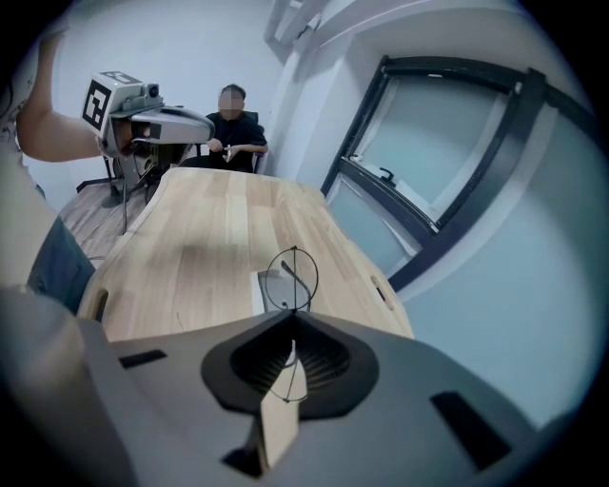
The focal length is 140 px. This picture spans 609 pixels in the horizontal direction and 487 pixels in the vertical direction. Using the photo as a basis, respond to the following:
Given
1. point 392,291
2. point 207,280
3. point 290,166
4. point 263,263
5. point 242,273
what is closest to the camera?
point 207,280

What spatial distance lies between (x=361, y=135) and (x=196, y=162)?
4.213ft

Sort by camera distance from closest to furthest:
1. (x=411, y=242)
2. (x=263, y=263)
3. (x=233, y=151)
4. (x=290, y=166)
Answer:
(x=263, y=263) → (x=411, y=242) → (x=233, y=151) → (x=290, y=166)

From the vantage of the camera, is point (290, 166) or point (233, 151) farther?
point (290, 166)

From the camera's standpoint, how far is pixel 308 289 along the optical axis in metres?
0.316

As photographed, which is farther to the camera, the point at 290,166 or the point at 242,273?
the point at 290,166

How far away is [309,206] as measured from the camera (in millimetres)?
602

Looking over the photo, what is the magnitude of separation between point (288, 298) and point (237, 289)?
0.105 metres

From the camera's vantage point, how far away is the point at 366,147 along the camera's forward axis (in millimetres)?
850

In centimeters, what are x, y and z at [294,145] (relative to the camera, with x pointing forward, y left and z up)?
(108.1, 4.7, 83.4)

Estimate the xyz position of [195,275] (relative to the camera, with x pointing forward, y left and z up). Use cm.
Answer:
(24.5, 20.7, -6.4)

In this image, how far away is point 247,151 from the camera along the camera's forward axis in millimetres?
1012

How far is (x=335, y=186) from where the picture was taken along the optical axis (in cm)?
112.3

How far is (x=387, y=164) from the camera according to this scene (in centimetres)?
72.6

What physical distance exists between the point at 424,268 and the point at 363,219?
0.505m

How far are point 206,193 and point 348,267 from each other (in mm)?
533

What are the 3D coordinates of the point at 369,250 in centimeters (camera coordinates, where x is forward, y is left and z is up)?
(85.0, -43.8, -4.7)

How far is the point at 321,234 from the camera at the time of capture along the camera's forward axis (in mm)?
486

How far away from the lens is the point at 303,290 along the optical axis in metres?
0.309

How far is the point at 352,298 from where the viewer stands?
338mm

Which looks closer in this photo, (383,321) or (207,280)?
(207,280)

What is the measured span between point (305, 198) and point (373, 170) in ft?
1.802

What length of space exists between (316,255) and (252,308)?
0.739 ft
